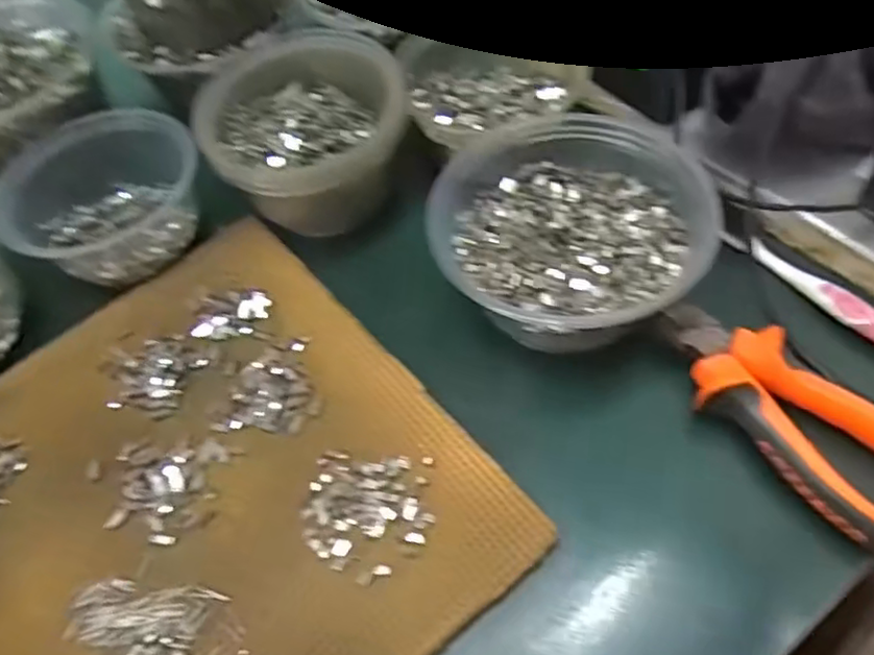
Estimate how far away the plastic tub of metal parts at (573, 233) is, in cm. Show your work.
Opposite edges: (423, 224), (724, 224)
Actual size ≈ 15.6 cm
Size in the image = 724 − 423 = 301 px
Focal length ≈ 700 px
Distance = focal length × actual size ÷ size in the image = 700 × 15.6 ÷ 301 = 36.3 cm
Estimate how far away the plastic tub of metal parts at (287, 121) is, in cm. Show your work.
Opposite edges: (190, 125), (409, 125)
Actual size ≈ 12.9 cm
Size in the image = 409 − 190 = 219 px
Distance = focal length × actual size ÷ size in the image = 700 × 12.9 ÷ 219 = 41.2 cm
